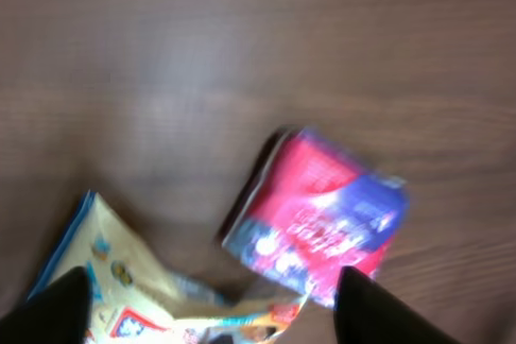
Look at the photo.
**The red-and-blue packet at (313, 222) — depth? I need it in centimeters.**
Estimated at 28.3 cm.

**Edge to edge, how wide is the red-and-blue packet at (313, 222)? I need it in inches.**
Maybe 5.3 in.

